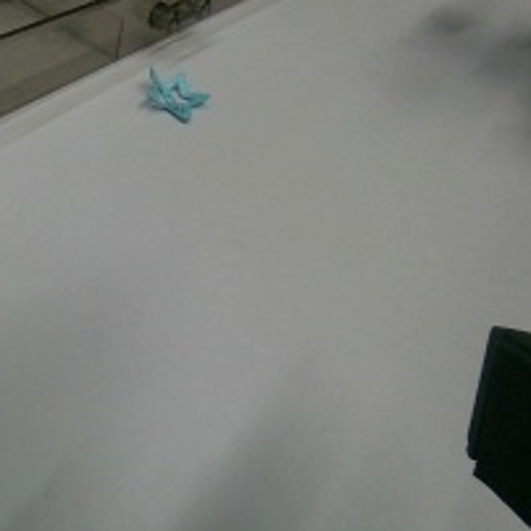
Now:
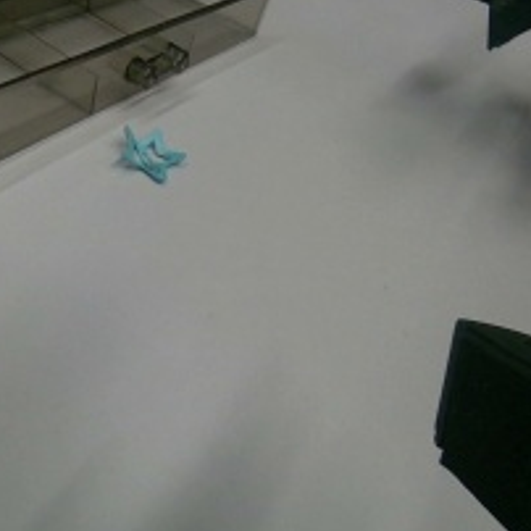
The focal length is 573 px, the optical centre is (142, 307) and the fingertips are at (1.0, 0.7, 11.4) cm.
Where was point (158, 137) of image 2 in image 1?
[182, 79]
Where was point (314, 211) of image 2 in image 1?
[334, 149]
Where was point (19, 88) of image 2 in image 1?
[49, 30]
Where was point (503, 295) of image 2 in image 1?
out of view
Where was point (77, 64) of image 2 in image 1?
[102, 7]
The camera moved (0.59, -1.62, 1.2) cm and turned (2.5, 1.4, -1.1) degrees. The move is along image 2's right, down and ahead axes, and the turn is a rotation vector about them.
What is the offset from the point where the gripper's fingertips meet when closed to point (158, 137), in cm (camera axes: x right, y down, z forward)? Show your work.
Match in image 1: (182, 79)
Lens distortion: small
With the camera's turn undone = (182, 79) rotated by (-2.5, -1.4, 1.1) degrees = (171, 108)
Disparity in y = 108 − 137 = -29 px
Pixels from centre = 108 − 307 = -199 px
Depth = (focal length × move down − pixels from centre × move ahead) ÷ disparity = (573 × (-1.62) − (-199) × 1.2) ÷ (-29) = (-928.26 − (-238.8)) ÷ (-29) = -689.46 ÷ (-29) = 23.8 cm
Right of the camera = (x − centre x) × depth ÷ focal length = (158 − 142) × 23.8 ÷ 573 = 0.7 cm
Down from the camera = (y − centre y) × depth ÷ focal length = (137 − 307) × 23.8 ÷ 573 = -7.1 cm
Offset = (right, down, depth) − fingertips = (0.7, -7.1, 23.8) − (1.0, 0.7, 11.4) = (-0.3, -7.8, 12.4) cm
Between the fingers? no
